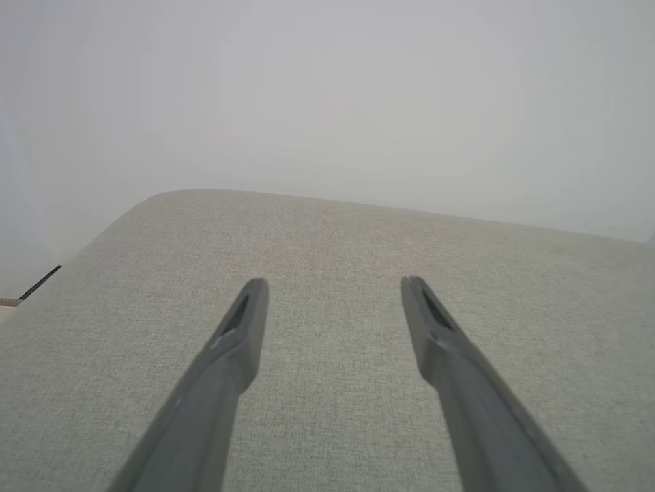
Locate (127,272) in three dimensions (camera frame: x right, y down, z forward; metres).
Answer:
(-0.187, 0.024, 0.313)

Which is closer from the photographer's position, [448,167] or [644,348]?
[644,348]

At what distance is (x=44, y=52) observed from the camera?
496 mm

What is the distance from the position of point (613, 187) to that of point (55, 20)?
1022 mm

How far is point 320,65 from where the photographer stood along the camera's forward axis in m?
0.52

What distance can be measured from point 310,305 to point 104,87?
523 mm

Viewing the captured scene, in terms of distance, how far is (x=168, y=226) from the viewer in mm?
387

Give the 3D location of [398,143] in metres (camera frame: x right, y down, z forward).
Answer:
(0.126, -0.185, 0.594)

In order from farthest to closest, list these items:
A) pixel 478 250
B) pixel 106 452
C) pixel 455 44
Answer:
pixel 455 44 → pixel 478 250 → pixel 106 452

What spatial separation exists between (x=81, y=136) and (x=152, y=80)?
6.77 inches

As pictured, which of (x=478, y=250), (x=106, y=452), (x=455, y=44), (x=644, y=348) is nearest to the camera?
(x=106, y=452)

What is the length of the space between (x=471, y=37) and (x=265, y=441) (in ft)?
1.94

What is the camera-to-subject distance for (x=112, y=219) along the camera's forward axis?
0.67 meters

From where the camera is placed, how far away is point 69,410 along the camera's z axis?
204 mm

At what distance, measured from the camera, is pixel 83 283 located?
0.30 m

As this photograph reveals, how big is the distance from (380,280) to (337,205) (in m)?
0.17

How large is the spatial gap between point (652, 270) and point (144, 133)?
0.77 metres

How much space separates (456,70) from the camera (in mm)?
526

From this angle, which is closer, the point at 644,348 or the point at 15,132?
the point at 644,348

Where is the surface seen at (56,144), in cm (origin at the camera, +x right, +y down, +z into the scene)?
(-48.1, -18.0, 57.9)

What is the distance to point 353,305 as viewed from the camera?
0.969 ft

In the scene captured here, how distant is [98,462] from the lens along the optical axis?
18.2cm

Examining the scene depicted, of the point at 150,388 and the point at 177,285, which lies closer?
the point at 150,388
